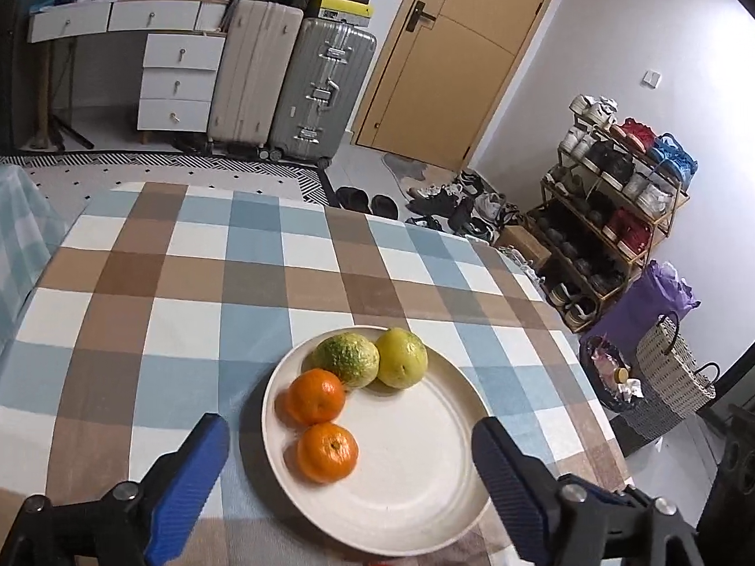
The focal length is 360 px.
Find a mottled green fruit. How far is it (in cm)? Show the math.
Pixel: (347, 354)
Opposite edges: (324, 340), (375, 376)
Size in pixels = sqrt((375 - 324)^2 + (376 - 340)^2) = 62 px
Real size: about 5.3 cm
Depth = focal length * real size / size in pixels = 360 * 5.3 / 62 = 30.8 cm
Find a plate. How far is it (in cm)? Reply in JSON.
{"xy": [415, 493], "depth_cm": 27.7}
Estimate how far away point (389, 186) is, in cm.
197.0
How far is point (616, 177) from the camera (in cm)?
123.6
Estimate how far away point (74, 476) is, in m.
0.188
